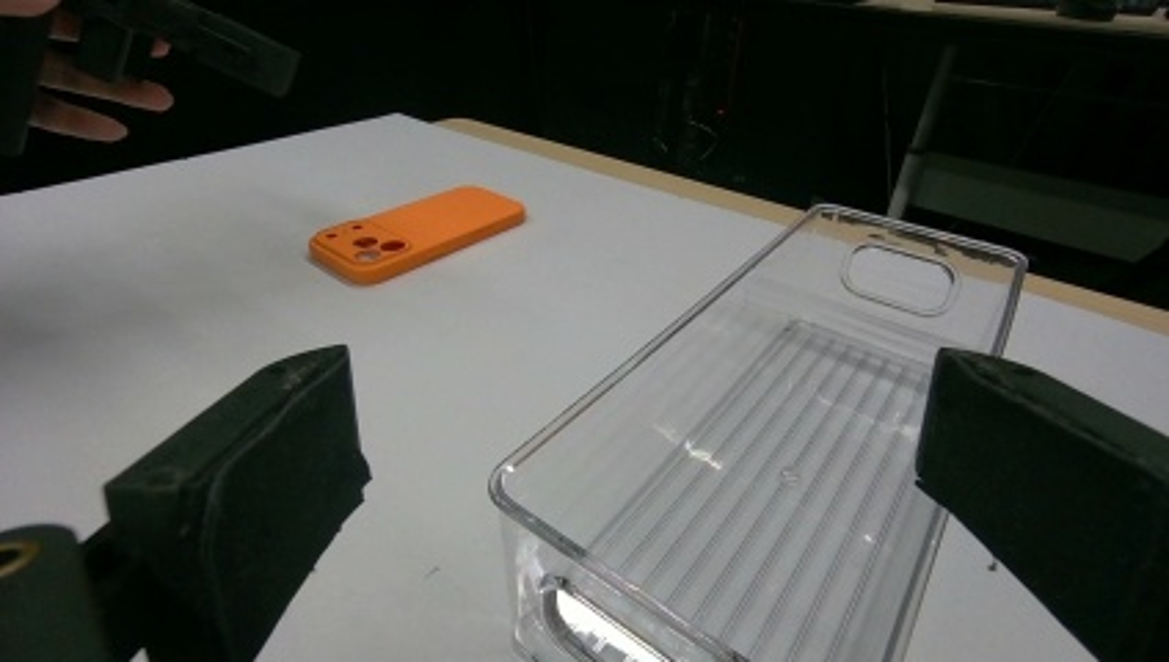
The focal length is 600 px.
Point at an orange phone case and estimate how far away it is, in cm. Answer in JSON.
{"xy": [420, 230], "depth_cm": 42.6}
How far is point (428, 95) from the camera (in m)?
1.295
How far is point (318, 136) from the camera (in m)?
0.639
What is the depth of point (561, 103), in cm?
170.3
